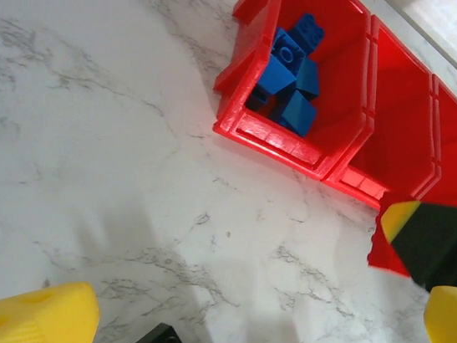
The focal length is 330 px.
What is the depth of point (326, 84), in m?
0.34
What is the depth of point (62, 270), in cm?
20.6
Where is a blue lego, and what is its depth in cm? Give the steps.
Location: (306, 33)
Endpoints: (297, 22), (318, 44)
Apparent size = sqrt((318 - 297)**2 + (44 - 22)**2) = 30 px
True size ~ 2.9 cm
Depth = focal length * true size / apparent size = 330 * 2.9 / 30 = 31.9 cm
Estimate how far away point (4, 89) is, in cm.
20.5
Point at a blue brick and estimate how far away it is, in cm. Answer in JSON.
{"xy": [287, 52], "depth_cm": 27.2}
